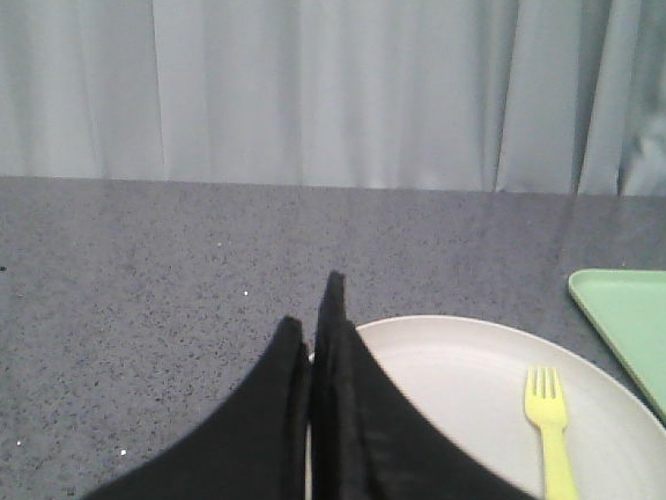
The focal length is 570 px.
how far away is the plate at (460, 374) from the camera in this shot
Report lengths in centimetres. The plate at (460, 374) sits about 41.5 cm away.
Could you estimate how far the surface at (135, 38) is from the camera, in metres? About 0.673 m from the camera.
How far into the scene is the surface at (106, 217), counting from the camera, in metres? The depth is 0.650 m.
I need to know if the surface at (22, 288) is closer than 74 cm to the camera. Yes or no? yes
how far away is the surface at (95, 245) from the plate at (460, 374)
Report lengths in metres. My estimate is 0.391 m.
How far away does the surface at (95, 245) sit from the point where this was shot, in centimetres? About 58.6 cm.
